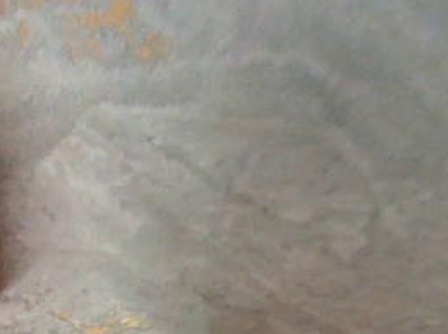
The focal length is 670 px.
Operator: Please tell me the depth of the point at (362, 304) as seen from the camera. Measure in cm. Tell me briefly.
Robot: 9.4 cm.
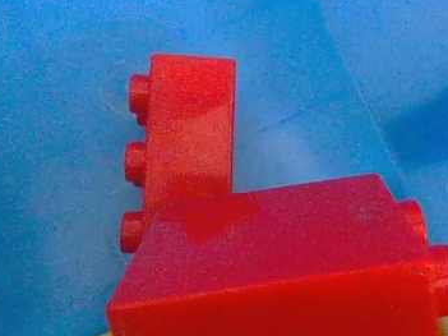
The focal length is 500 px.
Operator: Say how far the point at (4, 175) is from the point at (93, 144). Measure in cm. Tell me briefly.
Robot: Around 2.4 cm, point to point.
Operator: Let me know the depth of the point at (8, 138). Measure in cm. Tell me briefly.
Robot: Estimated at 14.0 cm.
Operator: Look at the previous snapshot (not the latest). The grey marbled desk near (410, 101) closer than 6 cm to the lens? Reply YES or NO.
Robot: NO
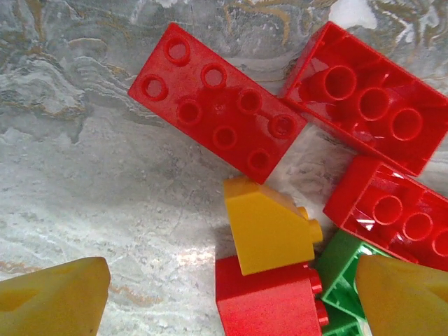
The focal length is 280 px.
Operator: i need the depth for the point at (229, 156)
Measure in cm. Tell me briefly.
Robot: Looks like 10.9 cm.
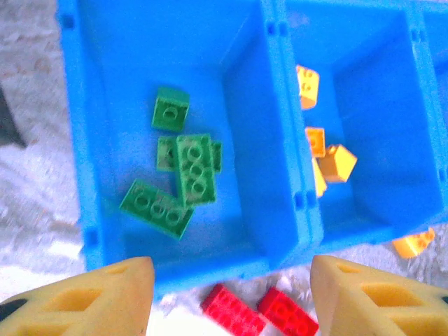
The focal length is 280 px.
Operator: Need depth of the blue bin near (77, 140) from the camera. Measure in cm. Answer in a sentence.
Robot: It's about 16.6 cm away.
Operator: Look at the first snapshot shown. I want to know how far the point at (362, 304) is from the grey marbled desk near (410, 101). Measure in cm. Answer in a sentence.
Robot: My estimate is 2.9 cm.
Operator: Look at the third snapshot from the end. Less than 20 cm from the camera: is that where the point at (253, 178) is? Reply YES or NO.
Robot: YES
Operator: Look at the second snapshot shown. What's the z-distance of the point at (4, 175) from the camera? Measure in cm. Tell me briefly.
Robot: 13.9 cm or so.
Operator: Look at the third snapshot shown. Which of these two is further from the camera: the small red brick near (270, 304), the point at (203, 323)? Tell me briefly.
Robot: Looks like the point at (203, 323).
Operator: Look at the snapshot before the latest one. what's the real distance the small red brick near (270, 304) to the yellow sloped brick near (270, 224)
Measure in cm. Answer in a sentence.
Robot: I get 3.4 cm.
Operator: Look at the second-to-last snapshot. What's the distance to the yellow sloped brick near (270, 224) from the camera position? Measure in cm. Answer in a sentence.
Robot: It's 10.2 cm away.
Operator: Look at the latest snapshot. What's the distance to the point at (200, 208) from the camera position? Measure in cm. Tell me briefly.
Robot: 29.1 cm or so.
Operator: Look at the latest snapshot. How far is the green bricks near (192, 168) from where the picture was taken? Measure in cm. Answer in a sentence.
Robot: I'd estimate 25.4 cm.
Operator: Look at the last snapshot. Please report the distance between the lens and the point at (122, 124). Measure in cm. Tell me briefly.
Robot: 27.7 cm.
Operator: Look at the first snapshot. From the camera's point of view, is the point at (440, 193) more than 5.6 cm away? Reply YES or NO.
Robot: YES
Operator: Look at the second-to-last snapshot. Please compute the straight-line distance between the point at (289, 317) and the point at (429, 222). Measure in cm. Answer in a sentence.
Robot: It's about 7.0 cm.
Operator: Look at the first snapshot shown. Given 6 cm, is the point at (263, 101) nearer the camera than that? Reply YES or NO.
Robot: NO
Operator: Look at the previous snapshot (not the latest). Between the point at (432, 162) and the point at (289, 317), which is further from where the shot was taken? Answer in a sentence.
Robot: I think the point at (432, 162).
